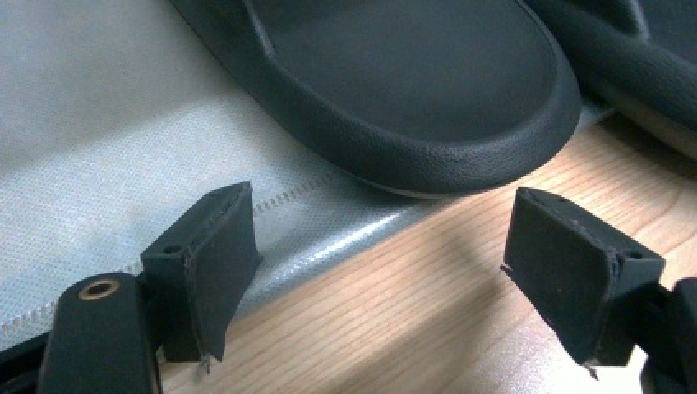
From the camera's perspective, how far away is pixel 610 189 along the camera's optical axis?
0.125m

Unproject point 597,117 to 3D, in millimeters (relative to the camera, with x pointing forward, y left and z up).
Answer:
(134, -94, 30)

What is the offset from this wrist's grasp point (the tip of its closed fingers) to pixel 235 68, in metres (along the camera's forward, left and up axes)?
(0.002, 0.046, 0.050)

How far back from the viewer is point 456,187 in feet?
0.302

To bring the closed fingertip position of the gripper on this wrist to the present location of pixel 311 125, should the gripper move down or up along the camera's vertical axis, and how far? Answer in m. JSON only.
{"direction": "up", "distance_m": 0.027}

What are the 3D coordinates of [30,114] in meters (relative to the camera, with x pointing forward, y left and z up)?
(0.132, 0.119, 0.031)

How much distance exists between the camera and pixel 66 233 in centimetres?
10.8

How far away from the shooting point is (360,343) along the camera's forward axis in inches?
3.85

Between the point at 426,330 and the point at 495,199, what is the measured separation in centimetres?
5.2

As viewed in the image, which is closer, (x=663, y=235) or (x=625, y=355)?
(x=625, y=355)

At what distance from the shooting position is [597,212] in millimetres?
121

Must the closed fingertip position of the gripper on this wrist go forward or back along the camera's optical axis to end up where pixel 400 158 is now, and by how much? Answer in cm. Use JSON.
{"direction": "back", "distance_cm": 2.3}

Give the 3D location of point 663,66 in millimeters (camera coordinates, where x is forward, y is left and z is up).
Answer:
(109, -97, 40)

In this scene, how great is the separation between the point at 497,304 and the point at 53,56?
0.639 feet

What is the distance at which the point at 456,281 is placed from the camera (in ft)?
0.352

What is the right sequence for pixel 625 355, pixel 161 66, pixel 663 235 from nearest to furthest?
pixel 625 355
pixel 663 235
pixel 161 66

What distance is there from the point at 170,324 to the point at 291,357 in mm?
40

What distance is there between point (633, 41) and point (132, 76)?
0.181 m

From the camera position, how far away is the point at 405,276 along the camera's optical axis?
0.108 metres

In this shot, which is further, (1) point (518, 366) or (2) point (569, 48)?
(2) point (569, 48)

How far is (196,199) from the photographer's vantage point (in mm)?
115

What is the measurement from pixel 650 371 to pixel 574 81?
8.3 cm

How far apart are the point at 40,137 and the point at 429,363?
151 millimetres

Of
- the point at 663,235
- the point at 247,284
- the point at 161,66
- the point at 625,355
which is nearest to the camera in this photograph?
the point at 625,355

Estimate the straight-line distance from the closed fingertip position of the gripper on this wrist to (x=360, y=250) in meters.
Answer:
0.012

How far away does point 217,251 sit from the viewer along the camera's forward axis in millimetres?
72
